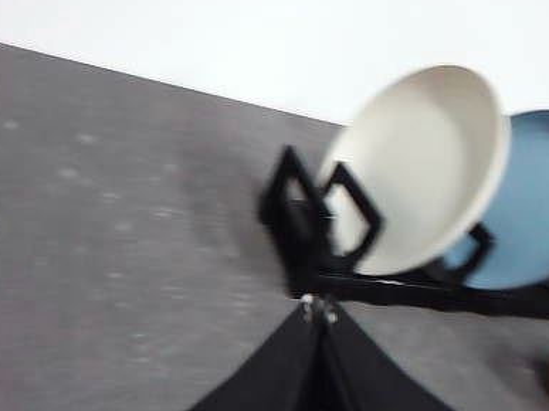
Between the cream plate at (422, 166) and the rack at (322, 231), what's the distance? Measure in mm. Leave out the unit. 135
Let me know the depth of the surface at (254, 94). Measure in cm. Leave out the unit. 84.9
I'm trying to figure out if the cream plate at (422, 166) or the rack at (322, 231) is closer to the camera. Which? rack
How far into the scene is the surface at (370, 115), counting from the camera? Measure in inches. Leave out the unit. 24.2
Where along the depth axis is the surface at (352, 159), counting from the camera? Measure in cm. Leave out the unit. 61.8
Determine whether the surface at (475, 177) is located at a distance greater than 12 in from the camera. Yes.
